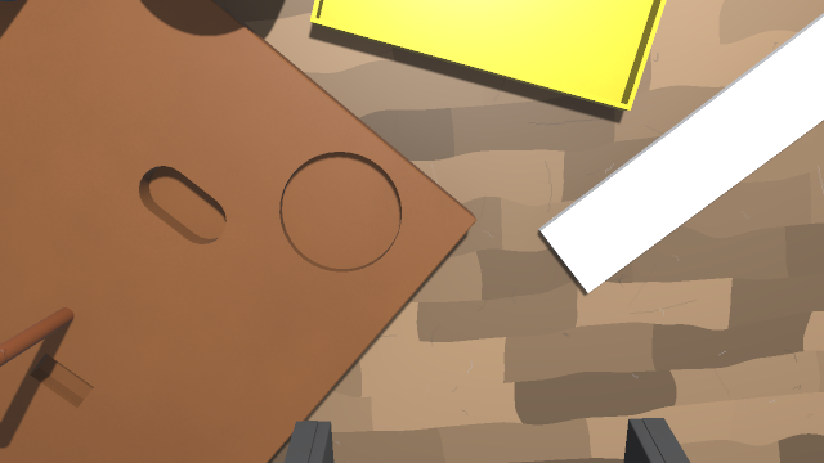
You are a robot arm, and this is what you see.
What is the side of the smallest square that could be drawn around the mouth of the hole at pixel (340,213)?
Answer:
4cm
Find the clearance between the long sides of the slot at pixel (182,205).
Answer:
2cm
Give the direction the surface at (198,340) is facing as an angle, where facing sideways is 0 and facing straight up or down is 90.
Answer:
90°
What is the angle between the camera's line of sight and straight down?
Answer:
11°
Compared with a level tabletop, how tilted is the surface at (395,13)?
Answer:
0°
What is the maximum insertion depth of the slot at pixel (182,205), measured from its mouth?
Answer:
1cm
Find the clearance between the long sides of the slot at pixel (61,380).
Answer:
1cm
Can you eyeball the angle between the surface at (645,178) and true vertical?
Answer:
90°
